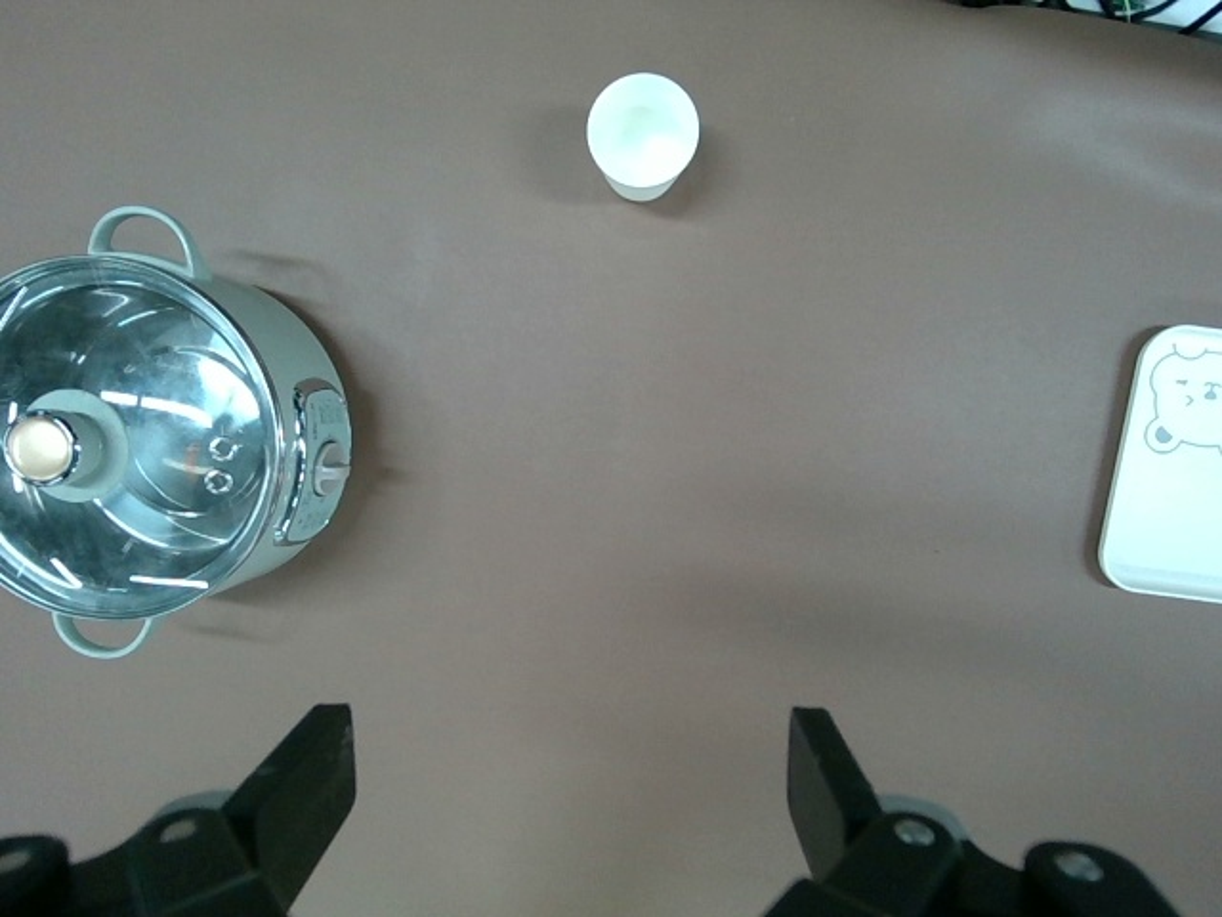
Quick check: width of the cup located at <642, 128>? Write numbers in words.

eight centimetres

